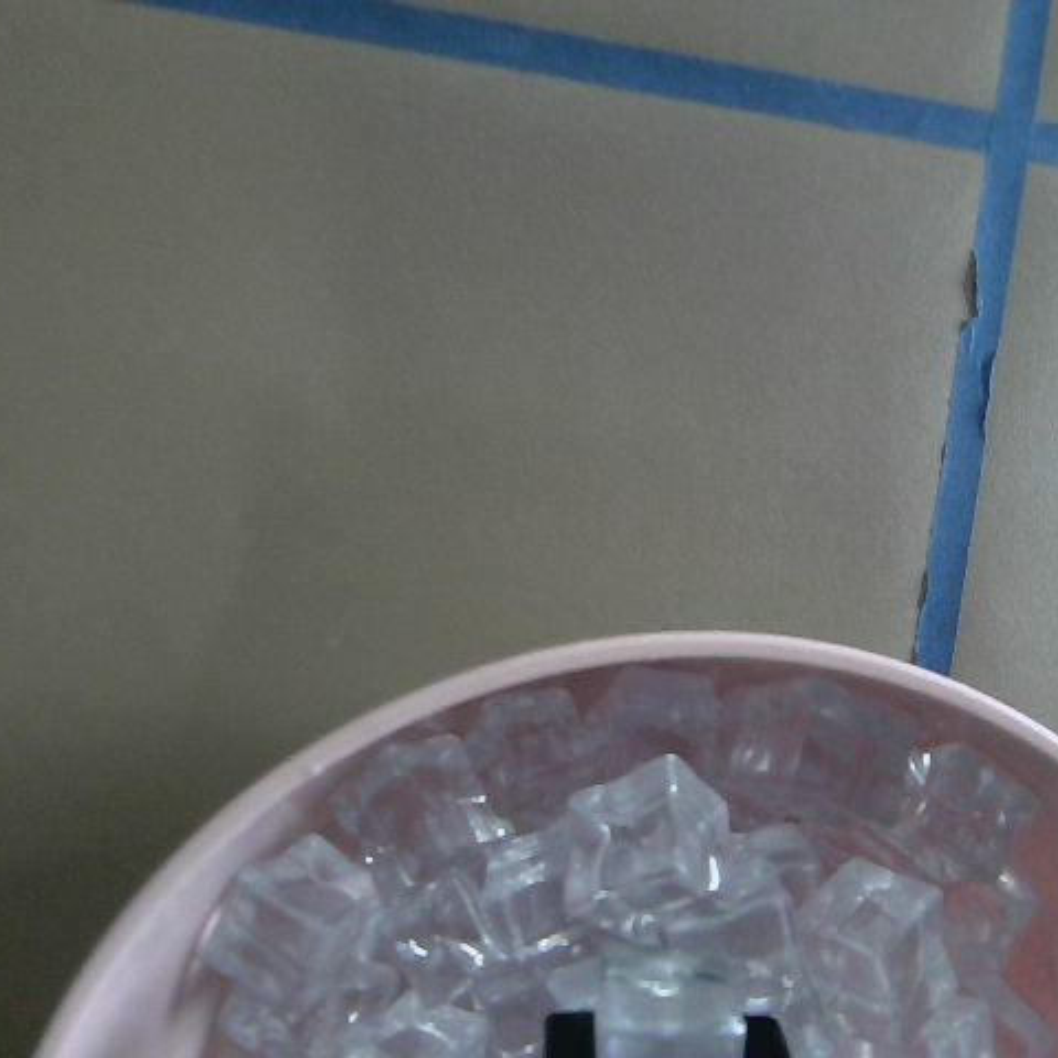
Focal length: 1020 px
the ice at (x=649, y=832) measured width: 2.5 centimetres
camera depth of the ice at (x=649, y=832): 17.2 centimetres
